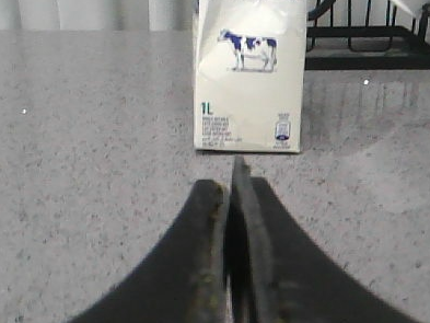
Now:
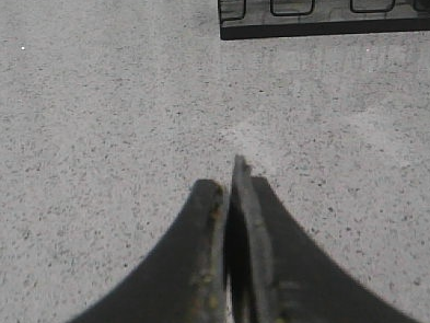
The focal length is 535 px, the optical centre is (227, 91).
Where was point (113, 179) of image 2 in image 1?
[114, 173]
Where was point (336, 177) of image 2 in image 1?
[337, 177]
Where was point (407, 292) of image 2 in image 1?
[410, 269]
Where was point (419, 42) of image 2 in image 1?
[416, 77]
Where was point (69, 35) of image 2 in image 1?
[77, 65]
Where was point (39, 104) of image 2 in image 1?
[44, 115]
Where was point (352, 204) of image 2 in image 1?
[353, 198]
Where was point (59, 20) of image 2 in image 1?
[68, 53]
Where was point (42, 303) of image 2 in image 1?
[36, 270]
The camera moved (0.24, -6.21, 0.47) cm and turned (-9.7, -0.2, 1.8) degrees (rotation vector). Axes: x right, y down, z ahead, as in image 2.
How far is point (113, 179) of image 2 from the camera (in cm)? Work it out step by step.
Same point in image 1: (114, 173)
Lens distortion: small
Corrected for the turn = (114, 173) rotated by (9.7, 0.2, -1.8) degrees = (118, 85)
Shift in y = 85 - 179 = -94 px
Pixels from centre = 85 - 91 = -6 px
Depth = (focal length × move down - pixels from centre × move ahead) / shift = (535 × (-6.21) - (-6) × 0.47) / (-94) = (-3322.35 - (-2.82)) / (-94) = -3319.53 / (-94) = 35.3 cm
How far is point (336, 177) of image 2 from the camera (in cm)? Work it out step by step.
Same point in image 1: (337, 177)
Lens distortion: small
Corrected for the turn = (337, 177) rotated by (9.7, 0.2, -1.8) degrees = (339, 82)
Shift in y = 82 - 177 = -95 px
Pixels from centre = 82 - 91 = -9 px
Depth = (focal length × move down - pixels from centre × move ahead) / shift = (535 × (-6.21) - (-9) × 0.47) / (-95) = (-3322.35 - (-4.23)) / (-95) = -3318.12 / (-95) = 34.9 cm
